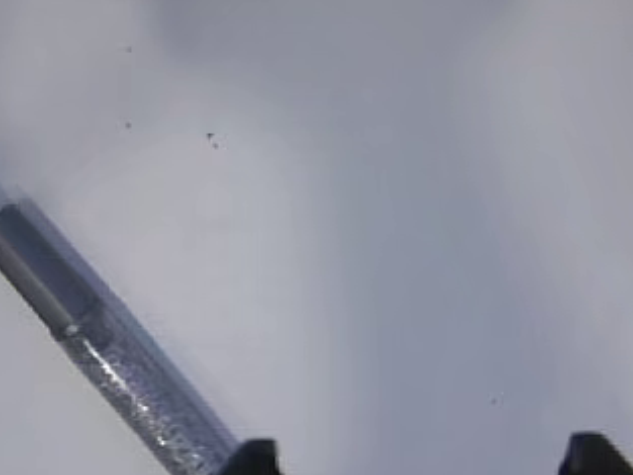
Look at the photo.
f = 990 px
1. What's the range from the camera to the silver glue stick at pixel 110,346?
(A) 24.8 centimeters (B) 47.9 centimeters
A
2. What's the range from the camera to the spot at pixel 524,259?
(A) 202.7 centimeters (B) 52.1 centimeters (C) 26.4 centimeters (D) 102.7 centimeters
C
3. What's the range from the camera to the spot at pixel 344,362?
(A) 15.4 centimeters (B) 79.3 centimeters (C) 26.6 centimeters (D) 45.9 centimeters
C
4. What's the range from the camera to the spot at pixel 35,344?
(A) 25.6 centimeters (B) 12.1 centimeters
A
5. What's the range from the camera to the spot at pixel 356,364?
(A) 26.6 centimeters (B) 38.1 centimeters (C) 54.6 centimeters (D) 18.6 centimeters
A
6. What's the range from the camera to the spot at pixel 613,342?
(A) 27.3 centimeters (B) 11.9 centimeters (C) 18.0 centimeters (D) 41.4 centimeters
A
